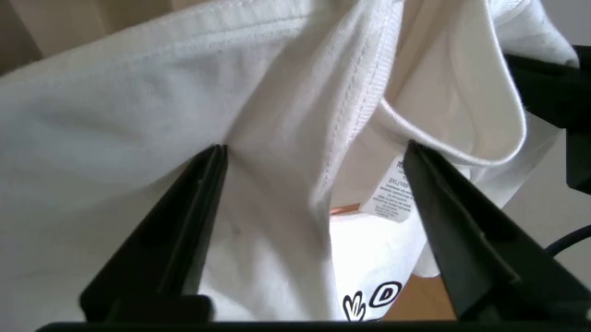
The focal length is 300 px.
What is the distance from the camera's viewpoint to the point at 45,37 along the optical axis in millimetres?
427

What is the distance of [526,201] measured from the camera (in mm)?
1116

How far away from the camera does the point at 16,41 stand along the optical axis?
411 millimetres

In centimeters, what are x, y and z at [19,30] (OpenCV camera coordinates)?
(-37.7, -18.9, 40.6)

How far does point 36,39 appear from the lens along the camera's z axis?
42.2cm

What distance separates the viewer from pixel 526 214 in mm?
1129

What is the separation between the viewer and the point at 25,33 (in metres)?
0.411

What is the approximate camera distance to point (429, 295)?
1269 millimetres

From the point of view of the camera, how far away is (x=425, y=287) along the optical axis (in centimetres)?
128.7

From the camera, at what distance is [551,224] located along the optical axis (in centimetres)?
106.3

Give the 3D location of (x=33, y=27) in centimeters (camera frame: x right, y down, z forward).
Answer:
(-36.4, -19.7, 41.2)
